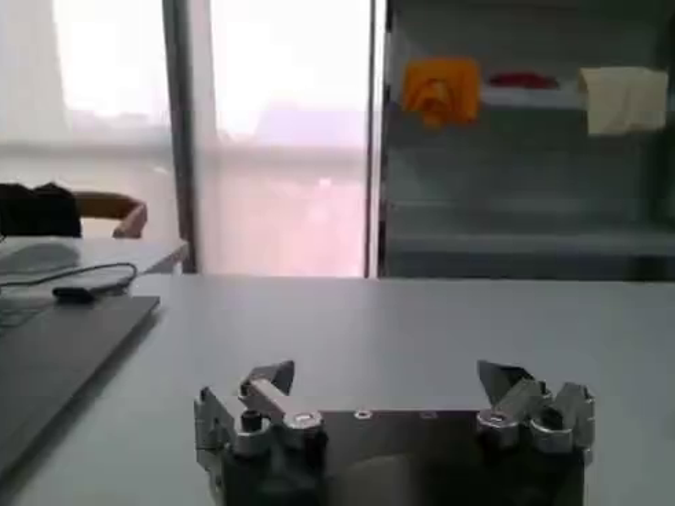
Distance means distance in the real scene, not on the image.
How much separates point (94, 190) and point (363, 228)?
1.034 m

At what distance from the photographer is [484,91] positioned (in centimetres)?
107.4

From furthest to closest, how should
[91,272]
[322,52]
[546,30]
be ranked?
1. [322,52]
2. [546,30]
3. [91,272]

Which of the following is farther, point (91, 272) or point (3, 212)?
point (3, 212)

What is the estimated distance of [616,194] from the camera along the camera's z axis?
1.461 meters

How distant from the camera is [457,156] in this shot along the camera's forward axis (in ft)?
4.747

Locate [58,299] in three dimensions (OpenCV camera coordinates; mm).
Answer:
(-291, 48, 487)

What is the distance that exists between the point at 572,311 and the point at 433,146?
1.030m

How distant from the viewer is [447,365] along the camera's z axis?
0.378 meters

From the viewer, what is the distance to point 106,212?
160.1 centimetres

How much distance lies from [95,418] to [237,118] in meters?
1.499

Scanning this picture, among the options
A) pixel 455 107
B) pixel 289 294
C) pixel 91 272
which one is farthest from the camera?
pixel 455 107

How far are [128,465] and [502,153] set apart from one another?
141.7 cm

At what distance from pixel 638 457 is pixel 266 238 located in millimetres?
1575

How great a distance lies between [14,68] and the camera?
5.487 ft

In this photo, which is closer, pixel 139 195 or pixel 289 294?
pixel 289 294

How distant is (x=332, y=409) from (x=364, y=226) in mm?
1408

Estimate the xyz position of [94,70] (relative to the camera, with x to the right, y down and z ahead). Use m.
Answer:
(-0.867, -0.651, 1.663)

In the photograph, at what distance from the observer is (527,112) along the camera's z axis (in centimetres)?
140.1

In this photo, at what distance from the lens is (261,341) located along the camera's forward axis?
0.422 meters

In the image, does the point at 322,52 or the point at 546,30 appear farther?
the point at 322,52

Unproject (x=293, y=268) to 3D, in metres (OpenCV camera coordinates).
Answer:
(-0.167, 0.061, 1.770)

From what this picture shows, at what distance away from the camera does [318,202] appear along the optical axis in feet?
5.592
